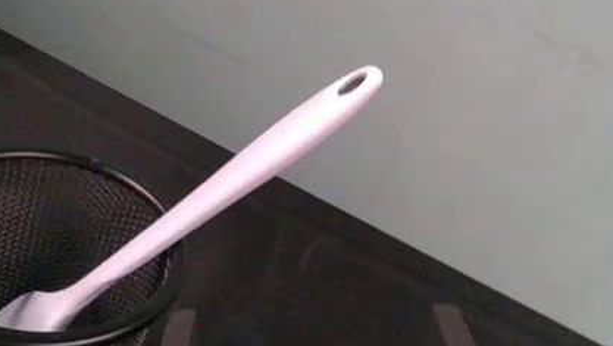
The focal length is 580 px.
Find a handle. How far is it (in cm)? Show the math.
Pixel: (328, 111)
Opposite edges: (73, 298), (380, 72)
Apparent span = sqrt((380 - 73)**2 + (298 - 72)**2) = 381 px
Real span ~ 13.1 cm
Depth = focal length * real span / apparent span = 580 * 13.1 / 381 = 19.9 cm
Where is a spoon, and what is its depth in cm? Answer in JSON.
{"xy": [41, 311], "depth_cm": 20.1}
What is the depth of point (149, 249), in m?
0.196
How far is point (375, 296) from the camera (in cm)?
37.3
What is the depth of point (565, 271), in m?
0.738
